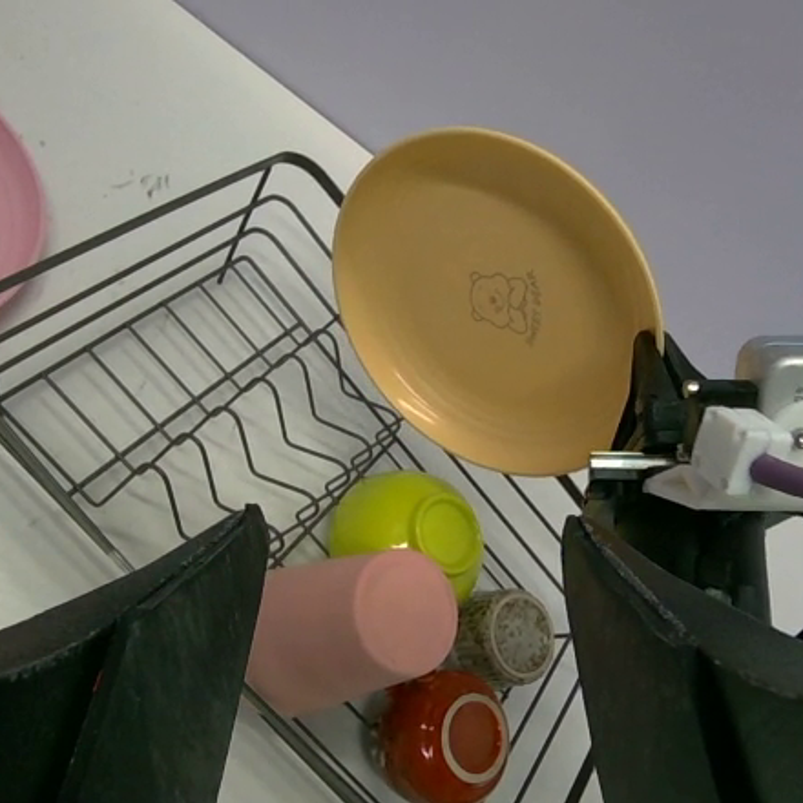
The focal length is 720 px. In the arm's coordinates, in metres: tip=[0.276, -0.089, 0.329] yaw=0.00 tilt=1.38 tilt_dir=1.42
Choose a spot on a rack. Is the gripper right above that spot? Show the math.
Rack: pixel (170, 378)
Spot straight below the gripper: (58, 671)
Gap right in the picture ≈ 0.025 m
Gap up in the picture ≈ 0.187 m
Picture right, in the arm's axes = (cos(yaw), sin(yaw)) = (cos(0.00), sin(0.00)) = (1.000, 0.000)
Picture up, in the arm's axes = (-sin(yaw), cos(yaw)) = (0.000, 1.000)
Move = gap right × picture right + gap up × picture up = 0.025 × (1.000, 0.000) + 0.187 × (0.000, 1.000) = (0.025, 0.187) m
Target = tip + move = (0.276, -0.089) + (0.025, 0.187) = (0.301, 0.098) m
Distance to move = √(0.025² + 0.187²) = 0.189 m
Lined up (within 0.02 m)? 0.189 ≥ 0.02, so no
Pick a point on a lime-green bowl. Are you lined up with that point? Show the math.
Lime-green bowl: pixel (396, 510)
Spot straight below the gripper: (58, 671)
Gap right in the picture ≈ 0.158 m
Gap up in the picture ≈ 0.108 m
Picture right, in the arm's axes = (cos(yaw), sin(yaw)) = (cos(0.00), sin(0.00)) = (1.000, 0.000)
Picture up, in the arm's axes = (-sin(yaw), cos(yaw)) = (0.000, 1.000)
Move = gap right × picture right + gap up × picture up = 0.158 × (1.000, 0.000) + 0.108 × (0.000, 1.000) = (0.158, 0.108) m
Target = tip + move = (0.276, -0.089) + (0.158, 0.108) = (0.434, 0.019) m
Distance to move = √(0.158² + 0.108²) = 0.191 m
Lined up (within 0.02 m)? 0.191 ≥ 0.02, so no
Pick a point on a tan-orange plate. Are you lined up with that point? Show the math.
Tan-orange plate: pixel (493, 283)
Spot straight below the gripper: (58, 671)
Gap right in the picture ≈ 0.135 m
Gap up in the picture ≈ 0.202 m
Picture right, in the arm's axes = (cos(yaw), sin(yaw)) = (cos(0.00), sin(0.00)) = (1.000, 0.000)
Picture up, in the arm's axes = (-sin(yaw), cos(yaw)) = (0.000, 1.000)
Move = gap right × picture right + gap up × picture up = 0.135 × (1.000, 0.000) + 0.202 × (0.000, 1.000) = (0.135, 0.202) m
Target = tip + move = (0.276, -0.089) + (0.135, 0.202) = (0.411, 0.113) m
Distance to move = √(0.135² + 0.202²) = 0.243 m
Lined up (within 0.02 m)? 0.243 ≥ 0.02, so no
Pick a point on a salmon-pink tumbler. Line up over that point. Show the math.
Salmon-pink tumbler: pixel (353, 628)
Spot straight below the gripper: (58, 671)
Gap right in the picture ≈ 0.087 m
Gap up in the picture ≈ 0.014 m
Picture right, in the arm's axes = (cos(yaw), sin(yaw)) = (cos(0.00), sin(0.00)) = (1.000, 0.000)
Picture up, in the arm's axes = (-sin(yaw), cos(yaw)) = (0.000, 1.000)
Move = gap right × picture right + gap up × picture up = 0.087 × (1.000, 0.000) + 0.014 × (0.000, 1.000) = (0.087, 0.014) m
Target = tip + move = (0.276, -0.089) + (0.087, 0.014) = (0.363, -0.075) m
Distance to move = √(0.087² + 0.014²) = 0.088 m
Lined up before the move (within 0.02 m)? 0.088 ≥ 0.02, so no
